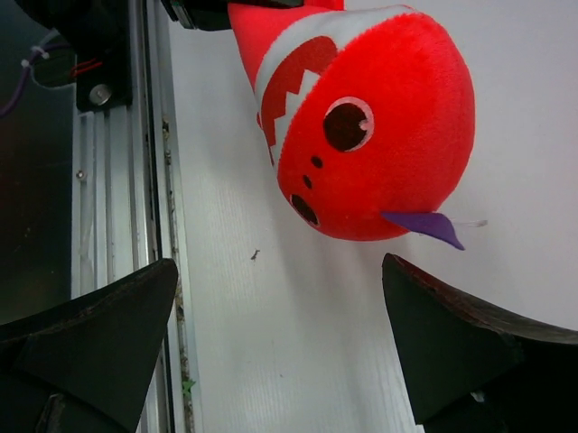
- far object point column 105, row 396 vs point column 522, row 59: point column 522, row 59
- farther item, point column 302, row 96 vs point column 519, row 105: point column 519, row 105
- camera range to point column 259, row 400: 318 mm
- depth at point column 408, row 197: 163 mm
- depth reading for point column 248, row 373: 326 mm
